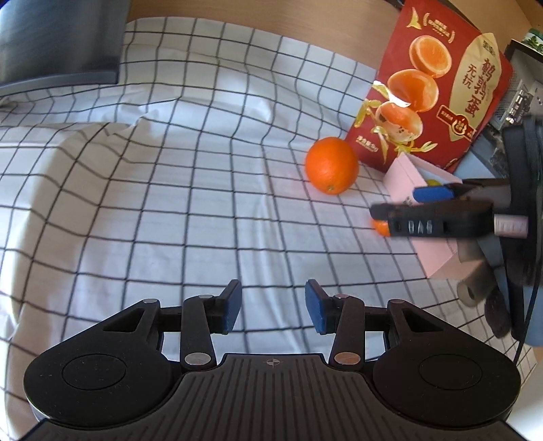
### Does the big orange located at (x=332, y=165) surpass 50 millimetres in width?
Yes

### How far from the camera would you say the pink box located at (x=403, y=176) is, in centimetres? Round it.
About 35 centimetres

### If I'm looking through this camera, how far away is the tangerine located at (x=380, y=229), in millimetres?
About 300 millimetres

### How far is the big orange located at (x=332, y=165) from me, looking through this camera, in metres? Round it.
About 0.28 metres

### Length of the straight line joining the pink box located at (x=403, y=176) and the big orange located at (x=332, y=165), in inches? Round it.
About 6 inches

